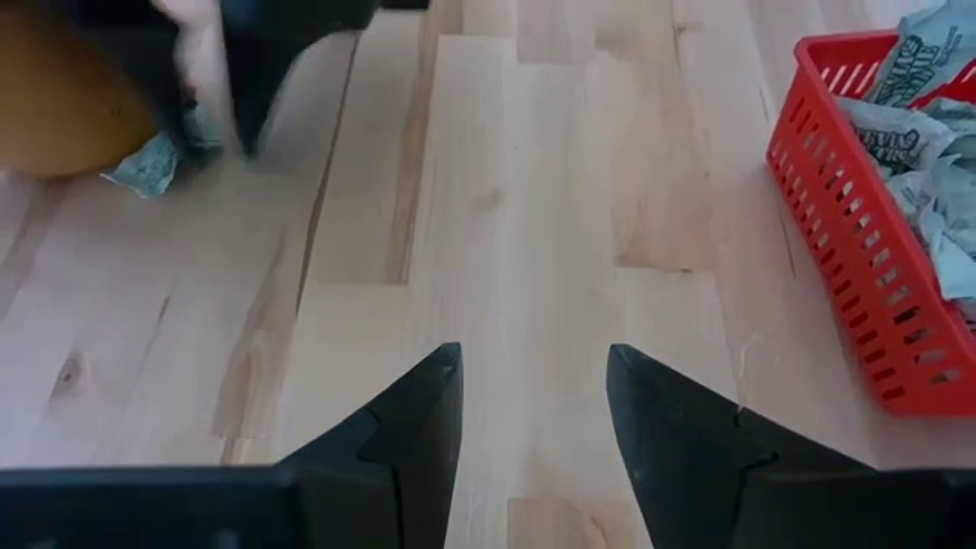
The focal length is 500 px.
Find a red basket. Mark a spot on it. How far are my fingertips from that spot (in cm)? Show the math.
Where the fingertips would meet: pixel (538, 365), depth ≈ 11.0 cm
Red basket: pixel (909, 337), depth ≈ 16.3 cm
Forward = object depth - fingertip depth = 16.3 - 11.0 = 5.3 cm
Right of the fingertips ≈ 12.9 cm
Down from the fingertips ≈ 0.1 cm
Total distance = √(forward² + right² + down²) = √(5.3² + 12.9² + 0.1²) = 13.9 cm
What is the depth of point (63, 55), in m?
0.188
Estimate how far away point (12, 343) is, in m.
0.194
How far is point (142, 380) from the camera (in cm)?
18.8
